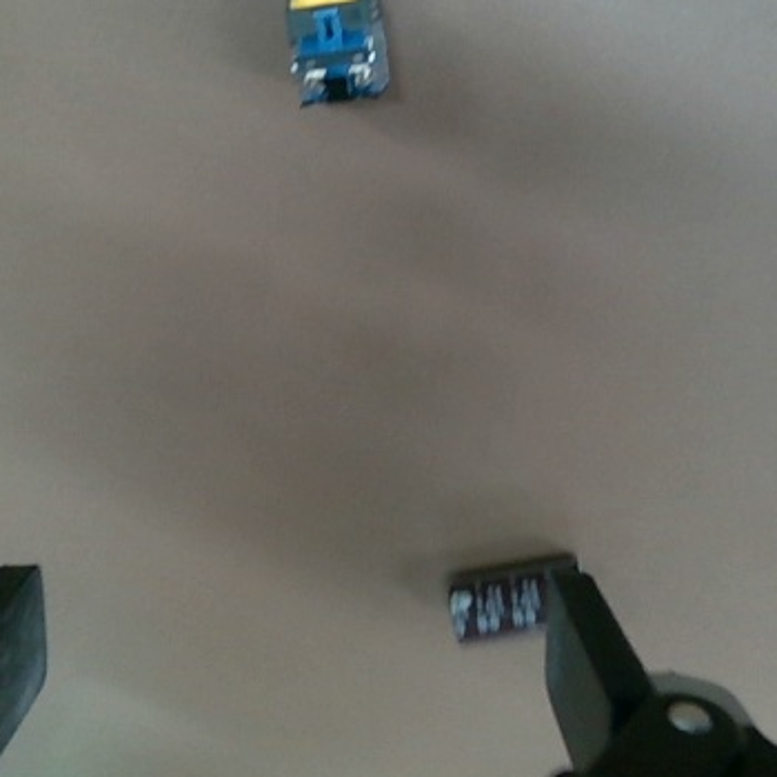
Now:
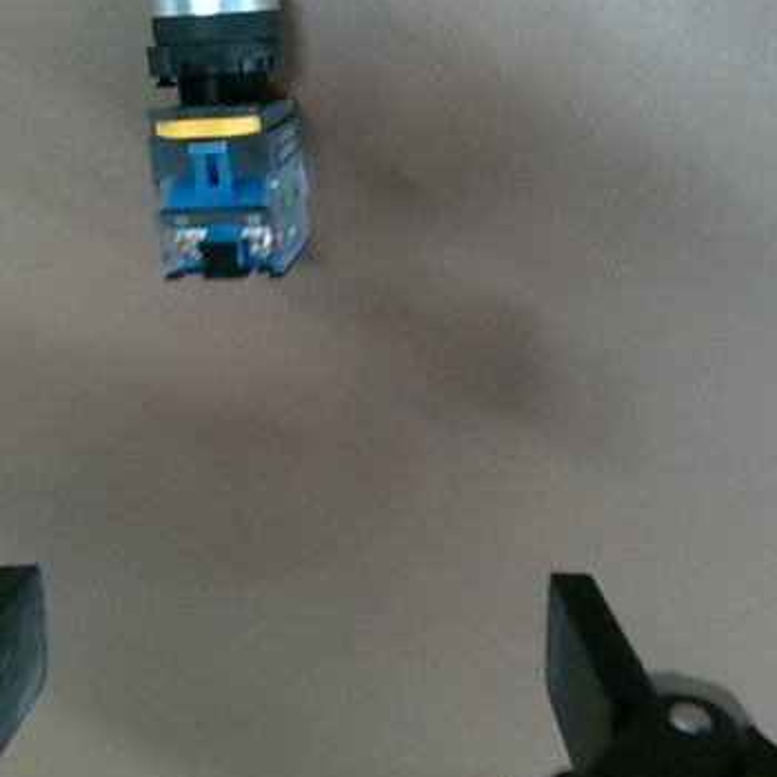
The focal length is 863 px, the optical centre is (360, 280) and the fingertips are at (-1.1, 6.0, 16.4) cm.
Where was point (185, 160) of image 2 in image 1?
[310, 23]
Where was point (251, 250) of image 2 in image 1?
[356, 82]
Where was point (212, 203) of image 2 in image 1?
[330, 49]
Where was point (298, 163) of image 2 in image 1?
[380, 27]
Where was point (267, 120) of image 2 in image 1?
out of view
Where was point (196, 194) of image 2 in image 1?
[319, 45]
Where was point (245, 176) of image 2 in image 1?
[350, 30]
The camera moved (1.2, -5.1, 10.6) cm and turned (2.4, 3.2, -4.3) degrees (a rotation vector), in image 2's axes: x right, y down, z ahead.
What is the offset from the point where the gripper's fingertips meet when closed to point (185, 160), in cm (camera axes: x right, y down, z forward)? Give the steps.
Match in image 1: (310, 23)
Lens distortion: small
With the camera's turn undone = (310, 23) rotated by (-2.4, -3.2, 4.3) degrees = (280, 56)
Disparity in y = 56 − 160 = -104 px
Pixels from centre = 56 − 280 = -224 px
Depth = (focal length × move down − pixels from centre × move ahead) / disparity = (863 × (-5.1) − (-224) × 10.6) / (-104) = (-4401.3 − (-2374.4)) / (-104) = -2026.9 / (-104) = 19.5 cm
Right of the camera = (x − centre x) × depth / focal length = (185 − 360) × 19.5 / 863 = -4.0 cm
Down from the camera = (y − centre y) × depth / focal length = (160 − 280) × 19.5 / 863 = -2.7 cm
From the fingertips = (right, down, depth) − fingertips = (-4.0, -2.7, 19.5) − (-1.1, 6.0, 16.4) = (-2.9, -8.7, 3.1) cm
Between the fingers? no
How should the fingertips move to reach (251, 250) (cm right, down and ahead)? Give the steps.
Match in image 1: (356, 82)
Lens distortion: small
With the camera's turn undone = (356, 82) rotated by (-2.4, -3.2, 4.3) degrees = (321, 118)
Disparity in y = 118 − 250 = -132 px
Pixels from centre = 118 − 280 = -162 px
Depth = (focal length × move down − pixels from centre × move ahead) / disparity = (863 × (-5.1) − (-162) × 10.6) / (-132) = (-4401.3 − (-1717.2)) / (-132) = -2684.1 / (-132) = 20.3 cm
Right of the camera = (x − centre x) × depth / focal length = (251 − 360) × 20.3 / 863 = -2.6 cm
Down from the camera = (y − centre y) × depth / focal length = (250 − 280) × 20.3 / 863 = -0.7 cm
From the fingertips = (right, down, depth) − fingertips = (-2.6, -0.7, 20.3) − (-1.1, 6.0, 16.4) = (-1.5, -6.7, 3.9) cm
Between the fingers? no
